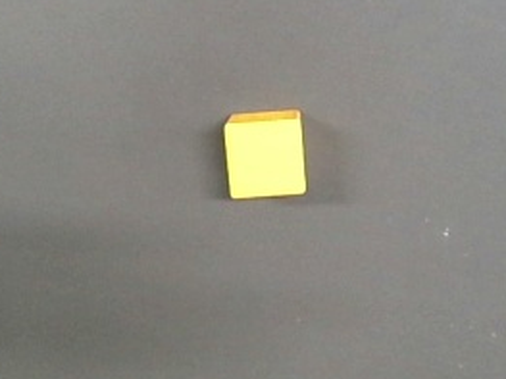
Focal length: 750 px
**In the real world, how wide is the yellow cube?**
Approximately 4.9 centimeters.

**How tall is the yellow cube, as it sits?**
It stands 5.2 centimeters high.

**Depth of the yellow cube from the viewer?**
I'd say 49.0 centimeters.

